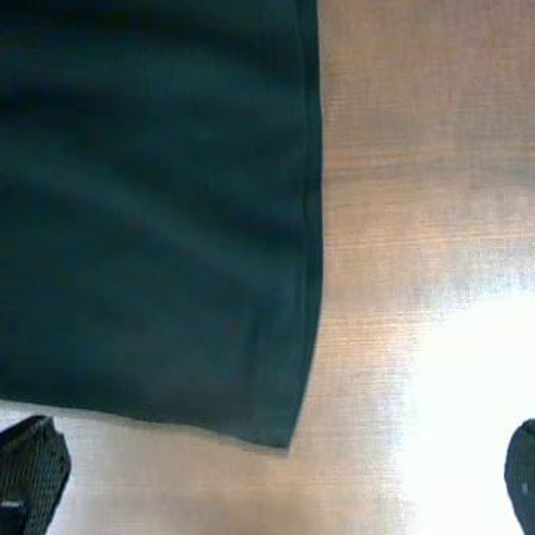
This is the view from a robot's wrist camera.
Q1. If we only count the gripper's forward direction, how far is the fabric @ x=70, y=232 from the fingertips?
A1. ~181 millimeters

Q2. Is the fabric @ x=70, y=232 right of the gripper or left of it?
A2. left

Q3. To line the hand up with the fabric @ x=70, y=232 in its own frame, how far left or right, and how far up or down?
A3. left by 122 millimeters, down by 24 millimeters

